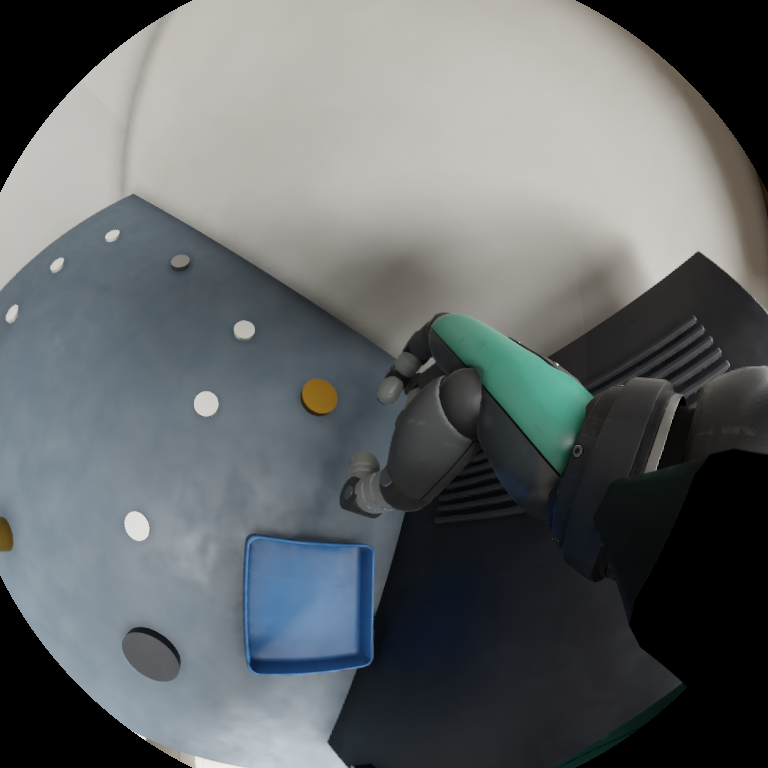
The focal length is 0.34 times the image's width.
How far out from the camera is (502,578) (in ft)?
0.440

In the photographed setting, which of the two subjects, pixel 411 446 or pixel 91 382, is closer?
pixel 411 446

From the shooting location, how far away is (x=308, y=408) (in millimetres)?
271

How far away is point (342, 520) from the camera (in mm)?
241

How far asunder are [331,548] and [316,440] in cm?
11.6

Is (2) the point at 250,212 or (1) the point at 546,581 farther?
(2) the point at 250,212

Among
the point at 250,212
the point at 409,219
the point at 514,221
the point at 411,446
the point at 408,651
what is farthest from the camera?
the point at 250,212

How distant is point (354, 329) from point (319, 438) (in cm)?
17.6

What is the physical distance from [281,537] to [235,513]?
4.8 centimetres

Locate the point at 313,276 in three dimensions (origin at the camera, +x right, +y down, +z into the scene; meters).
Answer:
(-0.095, -0.146, 0.321)

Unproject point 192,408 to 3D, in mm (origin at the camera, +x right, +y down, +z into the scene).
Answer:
(-188, 24, 205)

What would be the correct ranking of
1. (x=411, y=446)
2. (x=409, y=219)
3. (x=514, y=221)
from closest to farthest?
(x=411, y=446)
(x=514, y=221)
(x=409, y=219)

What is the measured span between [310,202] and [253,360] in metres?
0.196

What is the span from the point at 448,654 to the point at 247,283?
18.00 inches

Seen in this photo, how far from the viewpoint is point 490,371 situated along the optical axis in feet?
0.290

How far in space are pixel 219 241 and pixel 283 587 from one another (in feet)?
1.497

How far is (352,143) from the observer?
181 millimetres

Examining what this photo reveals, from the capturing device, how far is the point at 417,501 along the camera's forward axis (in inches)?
4.60

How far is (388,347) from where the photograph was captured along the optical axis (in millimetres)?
384

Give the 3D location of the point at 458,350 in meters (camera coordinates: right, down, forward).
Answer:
(0.033, -0.015, 0.111)

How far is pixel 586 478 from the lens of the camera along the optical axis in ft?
0.148

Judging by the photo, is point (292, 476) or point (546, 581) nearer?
point (546, 581)

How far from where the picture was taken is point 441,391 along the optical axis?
0.332 feet
